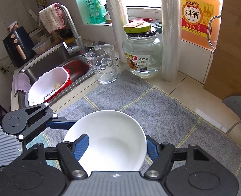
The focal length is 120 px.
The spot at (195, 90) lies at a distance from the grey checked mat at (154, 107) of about 137 mm.
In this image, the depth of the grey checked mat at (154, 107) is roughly 286 mm.
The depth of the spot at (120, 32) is 350 mm.
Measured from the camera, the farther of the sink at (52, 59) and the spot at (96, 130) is the sink at (52, 59).
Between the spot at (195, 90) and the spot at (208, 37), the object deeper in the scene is the spot at (195, 90).
